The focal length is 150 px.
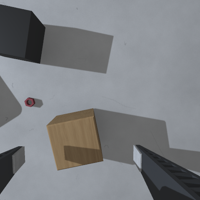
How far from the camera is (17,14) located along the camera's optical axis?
0.422ft

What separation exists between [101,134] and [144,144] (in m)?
0.054

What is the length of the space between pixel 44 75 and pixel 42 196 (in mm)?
152

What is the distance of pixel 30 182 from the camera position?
0.189m

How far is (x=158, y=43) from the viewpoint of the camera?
17.9 cm

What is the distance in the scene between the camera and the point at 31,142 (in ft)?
0.601

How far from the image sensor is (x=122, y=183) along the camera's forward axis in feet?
0.643

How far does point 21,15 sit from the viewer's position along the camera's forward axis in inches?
5.07

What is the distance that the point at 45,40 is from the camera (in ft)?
0.560

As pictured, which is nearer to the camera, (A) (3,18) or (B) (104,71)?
(A) (3,18)

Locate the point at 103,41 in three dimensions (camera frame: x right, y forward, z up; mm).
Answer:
(3, 175, 67)

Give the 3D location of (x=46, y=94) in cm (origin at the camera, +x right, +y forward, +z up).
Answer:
(-6.2, 17.8, 0.7)

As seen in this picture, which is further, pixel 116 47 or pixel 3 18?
pixel 116 47

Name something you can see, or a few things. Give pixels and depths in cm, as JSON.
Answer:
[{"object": "block", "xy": [11, 32], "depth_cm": 13.0}, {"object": "cube", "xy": [75, 139], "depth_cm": 14.0}, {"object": "nut", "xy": [27, 103], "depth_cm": 17.4}]

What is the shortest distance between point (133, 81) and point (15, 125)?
5.87 inches

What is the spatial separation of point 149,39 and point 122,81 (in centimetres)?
5.6

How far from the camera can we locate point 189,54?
18.2 cm
